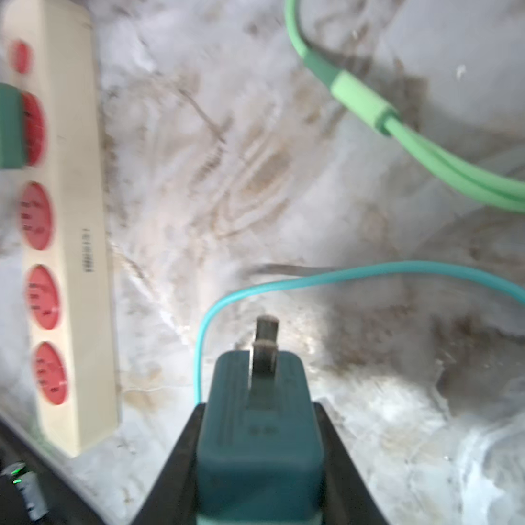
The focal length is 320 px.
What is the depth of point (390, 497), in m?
0.123
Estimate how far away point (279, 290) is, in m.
0.139
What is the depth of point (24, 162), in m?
0.175
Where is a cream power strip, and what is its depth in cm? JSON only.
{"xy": [47, 26], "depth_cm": 16.3}
